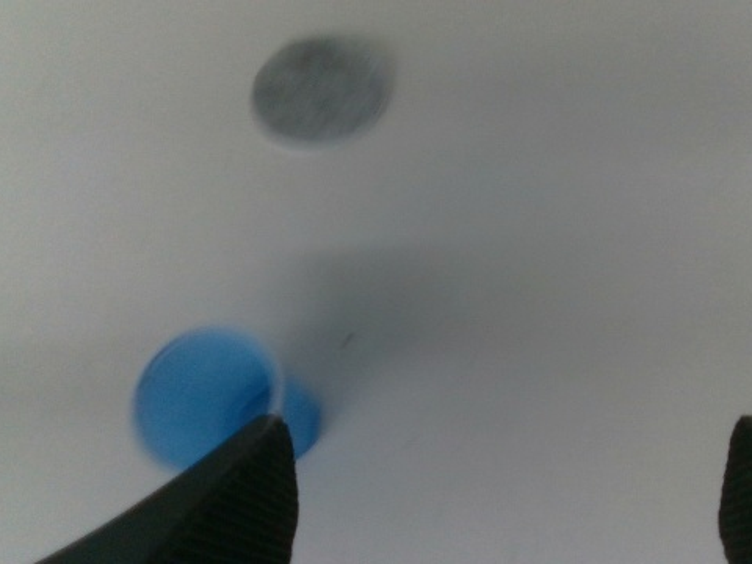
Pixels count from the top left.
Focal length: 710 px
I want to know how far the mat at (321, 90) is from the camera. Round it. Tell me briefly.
From where the picture was taken, the mat at (321, 90) is about 0.46 m away.
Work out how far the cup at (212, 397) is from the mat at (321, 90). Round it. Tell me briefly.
The Euclidean distance from the cup at (212, 397) to the mat at (321, 90) measures 0.21 m.
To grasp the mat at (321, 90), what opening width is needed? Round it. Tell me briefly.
The estimated width of the mat at (321, 90) is 0.10 m.
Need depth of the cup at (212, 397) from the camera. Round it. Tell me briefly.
The camera sees the cup at (212, 397) at a depth of 0.36 m.
